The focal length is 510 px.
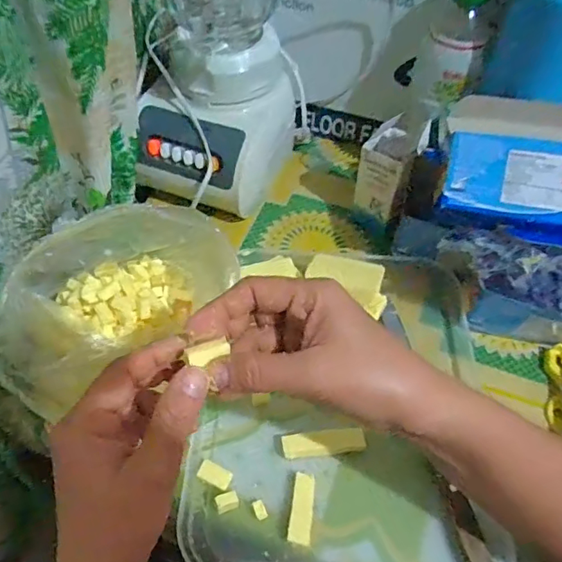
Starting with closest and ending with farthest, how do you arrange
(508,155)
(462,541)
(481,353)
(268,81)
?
(462,541)
(508,155)
(481,353)
(268,81)

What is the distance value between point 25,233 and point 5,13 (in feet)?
0.527

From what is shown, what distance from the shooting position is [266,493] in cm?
39.2

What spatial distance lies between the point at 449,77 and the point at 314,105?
0.608 ft

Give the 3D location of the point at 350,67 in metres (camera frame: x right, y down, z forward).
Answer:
(0.079, -0.246, 0.618)

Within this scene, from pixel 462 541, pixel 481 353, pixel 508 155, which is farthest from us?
pixel 481 353

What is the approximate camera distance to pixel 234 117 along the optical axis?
527 mm

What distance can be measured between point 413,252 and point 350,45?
25.6 centimetres

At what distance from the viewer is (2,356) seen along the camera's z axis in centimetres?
31.9

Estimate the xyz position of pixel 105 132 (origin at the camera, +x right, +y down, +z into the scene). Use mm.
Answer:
(-142, -118, 410)

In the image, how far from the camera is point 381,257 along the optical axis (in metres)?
0.543

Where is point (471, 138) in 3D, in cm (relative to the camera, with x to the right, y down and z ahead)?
(15.1, -11.3, 42.9)

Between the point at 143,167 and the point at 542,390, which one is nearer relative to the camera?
the point at 542,390

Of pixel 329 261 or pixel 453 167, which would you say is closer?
pixel 453 167

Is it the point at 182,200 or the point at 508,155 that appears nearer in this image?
the point at 508,155

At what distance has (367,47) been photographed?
57.5 cm

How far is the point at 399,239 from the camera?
0.545m

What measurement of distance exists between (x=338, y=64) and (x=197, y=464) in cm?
48.3

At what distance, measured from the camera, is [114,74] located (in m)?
0.422

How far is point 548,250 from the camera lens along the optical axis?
41.9 centimetres

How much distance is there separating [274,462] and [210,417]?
0.214 ft

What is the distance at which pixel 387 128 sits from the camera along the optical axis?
1.698 ft

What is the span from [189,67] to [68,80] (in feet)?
0.523
